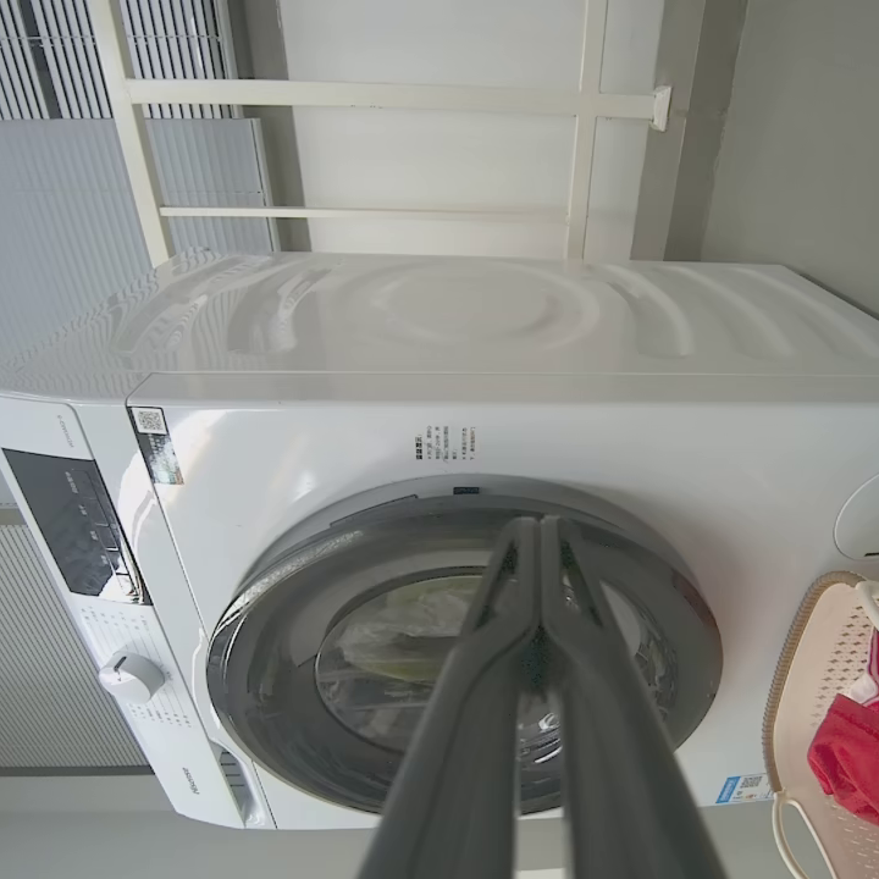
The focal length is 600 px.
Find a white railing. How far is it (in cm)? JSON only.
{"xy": [589, 105], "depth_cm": 98.0}
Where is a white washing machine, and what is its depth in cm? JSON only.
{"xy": [280, 435], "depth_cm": 42.5}
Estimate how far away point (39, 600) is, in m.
1.473
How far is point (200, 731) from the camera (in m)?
0.595
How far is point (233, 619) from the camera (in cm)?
45.6
